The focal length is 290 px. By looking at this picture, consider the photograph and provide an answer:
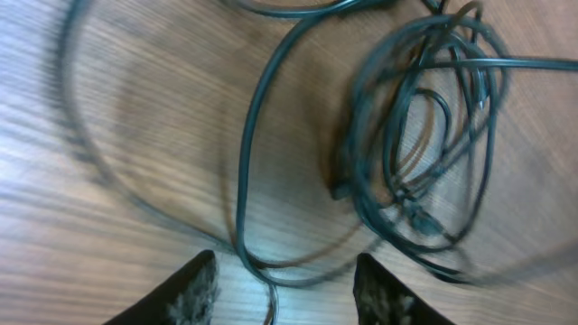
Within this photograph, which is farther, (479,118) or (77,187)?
(479,118)

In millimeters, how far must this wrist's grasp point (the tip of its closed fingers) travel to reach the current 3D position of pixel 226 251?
69

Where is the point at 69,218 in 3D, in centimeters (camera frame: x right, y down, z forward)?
(-8.8, 2.2, 11.7)

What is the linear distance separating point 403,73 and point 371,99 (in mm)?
24

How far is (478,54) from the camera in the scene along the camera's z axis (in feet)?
0.59

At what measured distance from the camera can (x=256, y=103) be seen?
0.433 feet

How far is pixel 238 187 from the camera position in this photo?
14.4 cm

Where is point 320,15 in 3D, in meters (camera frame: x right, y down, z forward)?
(0.014, -0.066, 0.130)

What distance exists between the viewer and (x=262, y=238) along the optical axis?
16.2 centimetres

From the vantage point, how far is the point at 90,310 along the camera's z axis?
0.14 meters

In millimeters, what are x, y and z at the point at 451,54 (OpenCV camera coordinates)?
(95, -64, 170)

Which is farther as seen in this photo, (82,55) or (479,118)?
(479,118)

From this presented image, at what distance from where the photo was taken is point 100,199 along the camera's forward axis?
119 millimetres

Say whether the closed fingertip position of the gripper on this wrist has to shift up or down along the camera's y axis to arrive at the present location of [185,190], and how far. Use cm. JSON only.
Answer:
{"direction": "up", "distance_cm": 2.2}

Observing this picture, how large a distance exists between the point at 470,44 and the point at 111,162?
202 millimetres

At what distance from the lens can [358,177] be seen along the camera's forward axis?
6.92 inches

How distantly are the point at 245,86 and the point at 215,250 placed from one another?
8.5 centimetres

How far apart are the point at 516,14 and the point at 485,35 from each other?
28mm

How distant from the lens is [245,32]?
0.390ft

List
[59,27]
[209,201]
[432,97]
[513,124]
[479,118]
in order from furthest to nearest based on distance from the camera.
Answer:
[513,124], [479,118], [432,97], [209,201], [59,27]

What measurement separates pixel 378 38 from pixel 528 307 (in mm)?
475

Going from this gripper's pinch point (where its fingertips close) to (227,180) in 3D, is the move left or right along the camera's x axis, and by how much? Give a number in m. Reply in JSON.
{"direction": "left", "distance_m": 0.029}

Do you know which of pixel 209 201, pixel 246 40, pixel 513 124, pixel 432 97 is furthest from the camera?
pixel 513 124

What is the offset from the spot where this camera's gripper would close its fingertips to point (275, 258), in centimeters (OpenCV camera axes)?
(-0.7, 2.2, 7.7)

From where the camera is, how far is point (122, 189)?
0.12 meters

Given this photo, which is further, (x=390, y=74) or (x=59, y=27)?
(x=390, y=74)
